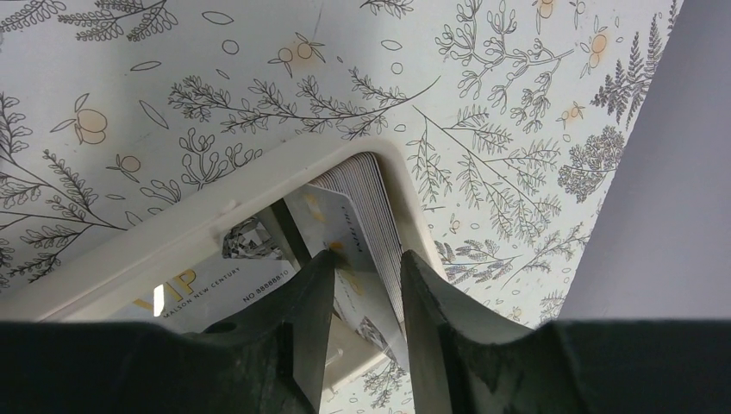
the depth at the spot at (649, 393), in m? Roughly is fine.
0.03 meters.
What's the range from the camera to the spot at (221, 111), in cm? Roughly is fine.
16 centimeters.
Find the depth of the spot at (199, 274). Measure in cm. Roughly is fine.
17 centimeters.
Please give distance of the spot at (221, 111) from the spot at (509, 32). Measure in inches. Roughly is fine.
6 inches.
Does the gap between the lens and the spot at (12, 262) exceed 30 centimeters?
No.
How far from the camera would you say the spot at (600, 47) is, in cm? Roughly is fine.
24 centimeters.
